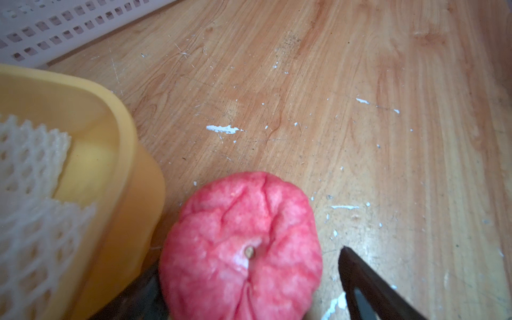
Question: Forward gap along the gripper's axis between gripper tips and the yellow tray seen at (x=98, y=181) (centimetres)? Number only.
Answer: 4.6

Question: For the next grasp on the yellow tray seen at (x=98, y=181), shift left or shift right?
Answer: left

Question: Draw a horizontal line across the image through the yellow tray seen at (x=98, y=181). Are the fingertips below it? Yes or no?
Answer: yes

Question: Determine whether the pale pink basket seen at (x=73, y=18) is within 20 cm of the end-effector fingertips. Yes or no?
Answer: no

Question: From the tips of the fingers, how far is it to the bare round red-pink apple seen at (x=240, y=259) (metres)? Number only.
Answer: 0.027

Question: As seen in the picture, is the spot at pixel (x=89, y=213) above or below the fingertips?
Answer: above

